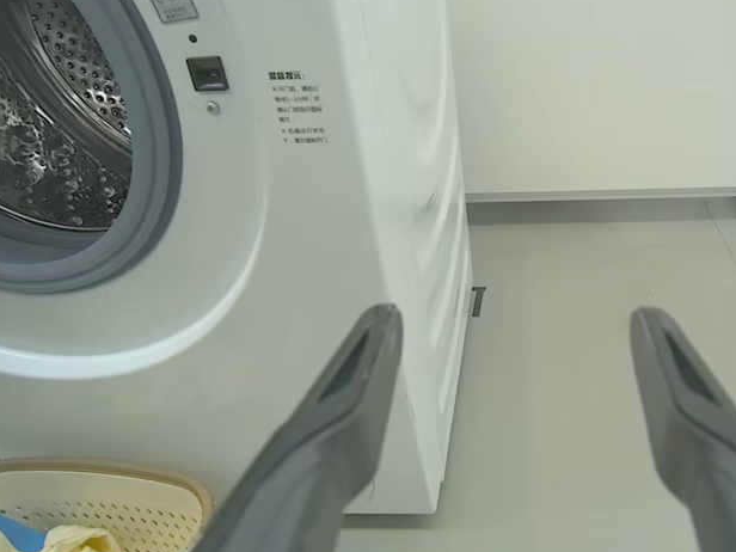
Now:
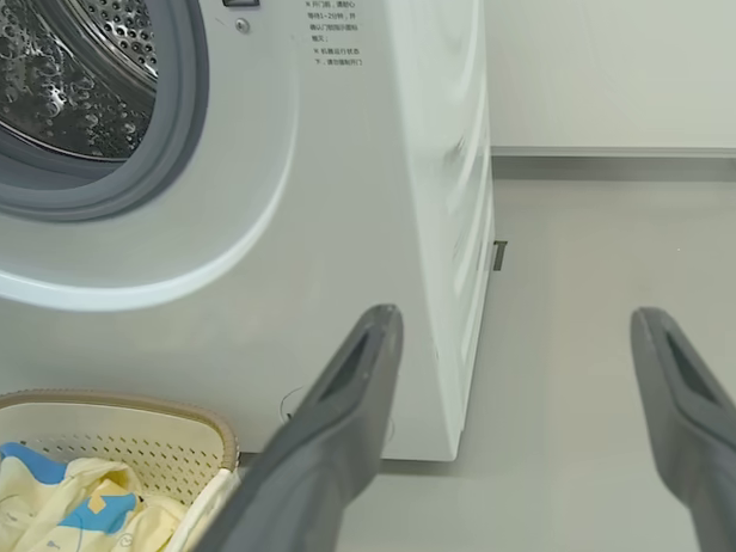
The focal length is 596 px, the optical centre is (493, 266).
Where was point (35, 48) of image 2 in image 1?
[15, 117]
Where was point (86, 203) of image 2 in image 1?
[65, 274]
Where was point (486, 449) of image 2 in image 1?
[468, 499]
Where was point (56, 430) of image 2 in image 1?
[36, 498]
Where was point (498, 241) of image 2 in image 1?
[476, 287]
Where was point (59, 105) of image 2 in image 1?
[39, 173]
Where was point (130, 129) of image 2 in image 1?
[110, 193]
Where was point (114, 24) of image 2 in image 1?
[93, 91]
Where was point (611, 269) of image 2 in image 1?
[587, 310]
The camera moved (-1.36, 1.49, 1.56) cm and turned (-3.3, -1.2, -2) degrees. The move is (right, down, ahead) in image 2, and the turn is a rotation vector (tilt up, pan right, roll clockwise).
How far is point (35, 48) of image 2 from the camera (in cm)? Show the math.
Same point in image 1: (15, 117)
Lens distortion: too large to triangulate
Depth: about 55.6 cm
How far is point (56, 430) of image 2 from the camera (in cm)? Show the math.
Same point in image 1: (36, 498)
Lens distortion: too large to triangulate
Depth: about 50.1 cm
